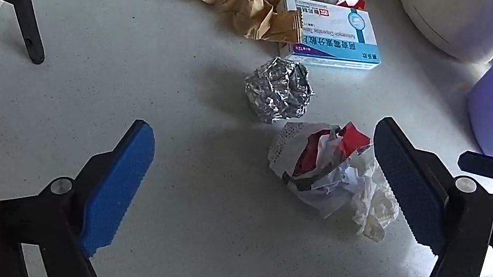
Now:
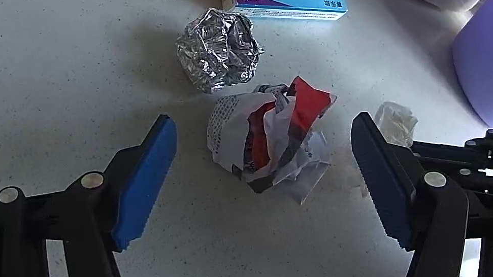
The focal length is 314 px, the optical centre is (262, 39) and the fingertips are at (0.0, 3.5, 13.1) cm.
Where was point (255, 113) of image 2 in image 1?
[313, 135]
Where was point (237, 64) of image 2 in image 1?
[294, 102]
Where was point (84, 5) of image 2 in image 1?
[164, 41]
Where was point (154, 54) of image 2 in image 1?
[224, 88]
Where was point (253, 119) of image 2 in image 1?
[311, 139]
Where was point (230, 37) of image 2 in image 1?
[290, 81]
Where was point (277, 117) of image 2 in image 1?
[329, 142]
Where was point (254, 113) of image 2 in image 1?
[312, 135]
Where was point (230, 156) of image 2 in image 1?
[284, 166]
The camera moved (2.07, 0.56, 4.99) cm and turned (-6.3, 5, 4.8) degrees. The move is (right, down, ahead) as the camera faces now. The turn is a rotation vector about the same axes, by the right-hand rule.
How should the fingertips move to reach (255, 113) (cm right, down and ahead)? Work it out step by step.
Match in image 1: (313, 135)
Lens distortion: too large to triangulate
Estimated depth: about 14.0 cm
Right of the camera = (x - centre x) * depth / focal length = (255 - 262) * 14.0 / 314 = -0.3 cm
Down from the camera = (y - centre y) * depth / focal length = (113 - 39) * 14.0 / 314 = 3.3 cm
From the fingertips = (right, down, depth) - fingertips = (-0.3, 3.3, 14.0) - (0.0, 3.5, 13.1) = (-0.3, -0.2, 0.9) cm
If I closed now, would that point be between the fingertips? maybe
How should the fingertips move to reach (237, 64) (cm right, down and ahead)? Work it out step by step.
Match in image 1: (294, 102)
Lens distortion: small
Corrected for the turn = (294, 102) rotated by (6.3, -5, -4.8) degrees = (270, 65)
Parallax in x = 270 - 237 = 33 px
Pixels from centre = 270 - 262 = 8 px
Depth = (focal length * move right - pixels from centre * move ahead) / parallax = (314 * 2.07 - 8 * 4.99) / 33 = (649.98 - 39.92) / 33 = 610.06 / 33 = 18.5 cm
Right of the camera = (x - centre x) * depth / focal length = (237 - 262) * 18.5 / 314 = -1.5 cm
Down from the camera = (y - centre y) * depth / focal length = (64 - 39) * 18.5 / 314 = 1.5 cm
From the fingertips = (right, down, depth) - fingertips = (-1.5, 1.5, 18.5) - (0.0, 3.5, 13.1) = (-1.5, -2.0, 5.4) cm
If I closed now, would that point be between the fingertips? no
